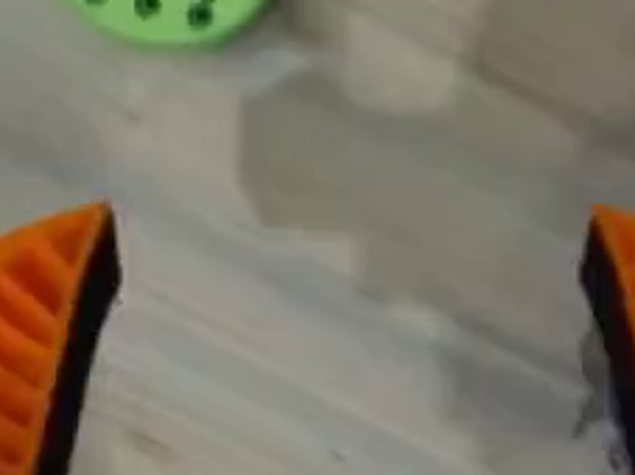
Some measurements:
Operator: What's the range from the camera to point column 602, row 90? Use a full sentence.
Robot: The range from the camera to point column 602, row 90 is 37.0 centimetres.
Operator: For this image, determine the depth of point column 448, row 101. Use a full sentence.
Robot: The distance from the camera to point column 448, row 101 is 37.6 centimetres.
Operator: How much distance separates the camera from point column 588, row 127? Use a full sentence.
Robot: Along the camera's viewing axis, point column 588, row 127 is 37.5 centimetres out.
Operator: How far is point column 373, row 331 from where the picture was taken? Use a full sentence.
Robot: Relative to the camera, point column 373, row 331 sits at a depth of 40.7 centimetres.
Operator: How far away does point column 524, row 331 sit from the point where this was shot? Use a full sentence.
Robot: Looking through the camera, point column 524, row 331 is about 40.2 centimetres away.
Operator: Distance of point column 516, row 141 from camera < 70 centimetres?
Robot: yes
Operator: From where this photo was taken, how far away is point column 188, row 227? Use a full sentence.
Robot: By my estimate, point column 188, row 227 is 40.0 centimetres from the camera.
